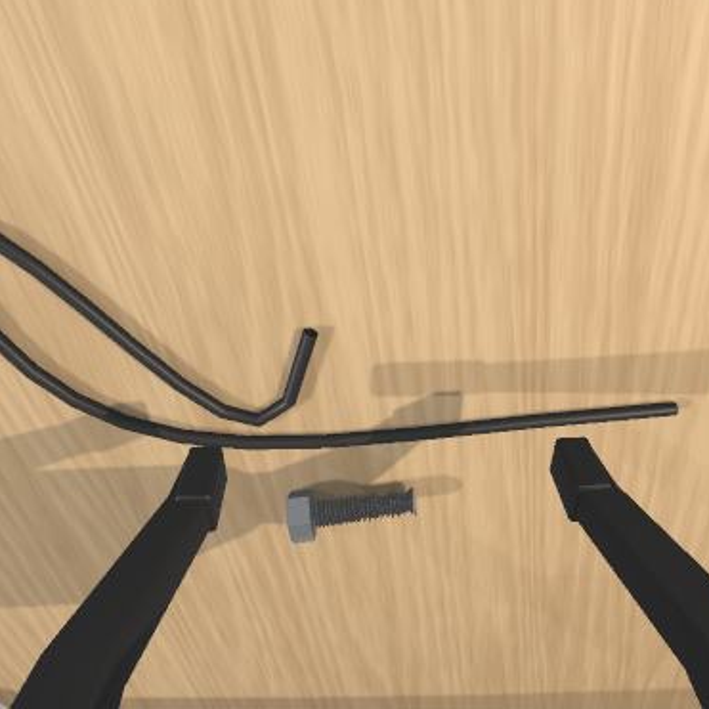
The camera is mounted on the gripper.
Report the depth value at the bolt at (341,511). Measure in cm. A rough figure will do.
21 cm.
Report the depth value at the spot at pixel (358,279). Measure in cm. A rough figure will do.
18 cm.
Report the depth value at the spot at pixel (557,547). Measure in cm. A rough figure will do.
25 cm.
